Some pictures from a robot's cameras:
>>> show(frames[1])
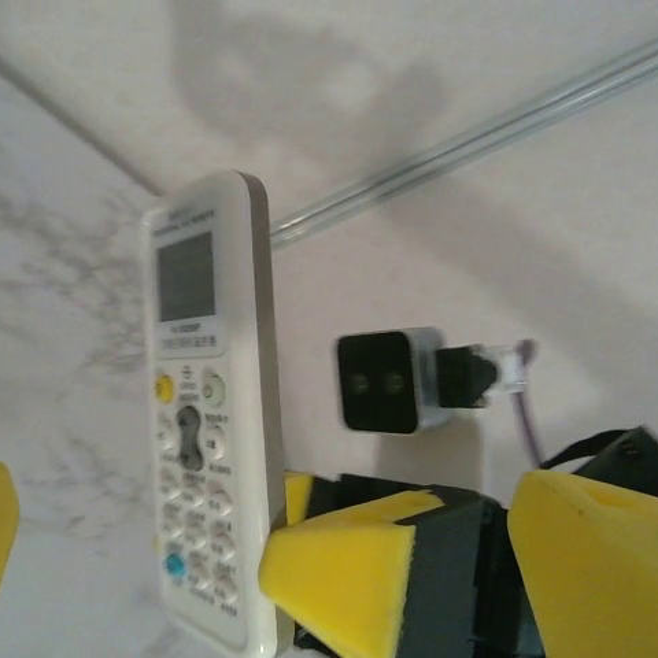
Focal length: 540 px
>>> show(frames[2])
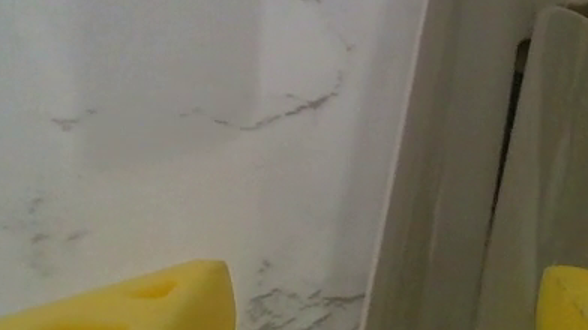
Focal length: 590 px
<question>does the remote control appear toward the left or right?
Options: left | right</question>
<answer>right</answer>
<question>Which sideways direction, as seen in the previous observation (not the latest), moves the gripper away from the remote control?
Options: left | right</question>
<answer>right</answer>
